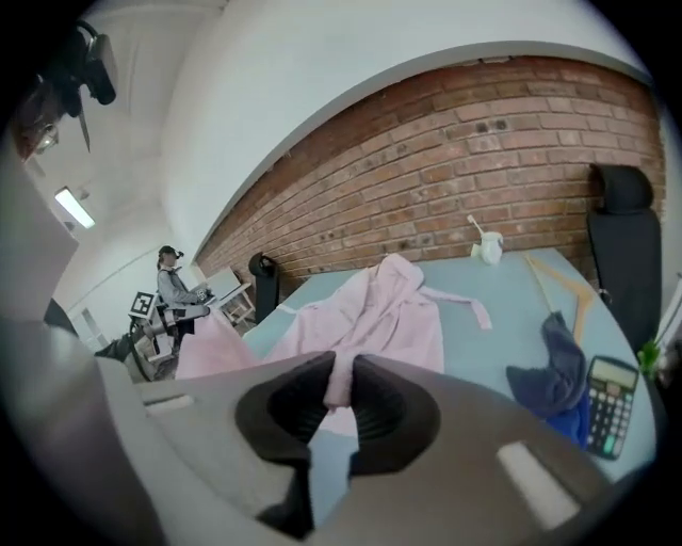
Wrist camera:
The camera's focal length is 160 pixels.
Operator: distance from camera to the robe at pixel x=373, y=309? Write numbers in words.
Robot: Four hundred sixty-seven millimetres
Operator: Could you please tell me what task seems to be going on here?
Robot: The gripper seems to be handling a pink garment laid out on a table.
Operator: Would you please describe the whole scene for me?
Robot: A gripper is holding part of a pink garment spread over a light blue-green table, with a calculator, a dark cloth item, a hanger and a small white object also on the table. Black chairs stand near a brick wall behind it. A person in a dark cap is in the background on the left.
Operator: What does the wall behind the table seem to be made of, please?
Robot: Reddish-brown brick
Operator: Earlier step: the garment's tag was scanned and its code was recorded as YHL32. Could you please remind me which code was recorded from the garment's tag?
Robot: YHL32
